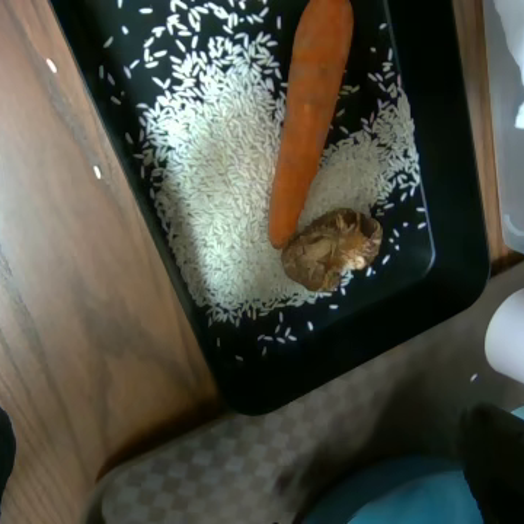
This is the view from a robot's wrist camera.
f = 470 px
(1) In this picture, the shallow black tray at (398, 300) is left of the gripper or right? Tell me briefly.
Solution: Right, no doubt.
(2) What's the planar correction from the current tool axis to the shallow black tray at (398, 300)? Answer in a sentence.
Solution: Move 11.1 cm right and 9.5 cm down.
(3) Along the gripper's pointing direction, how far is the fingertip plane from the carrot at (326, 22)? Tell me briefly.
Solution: Something like 19.2 cm.
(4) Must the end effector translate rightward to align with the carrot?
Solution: yes
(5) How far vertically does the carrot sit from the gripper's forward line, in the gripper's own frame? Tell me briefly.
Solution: Target offset 7.7 cm up.
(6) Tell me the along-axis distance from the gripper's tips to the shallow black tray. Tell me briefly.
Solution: About 21.2 cm along the axis.
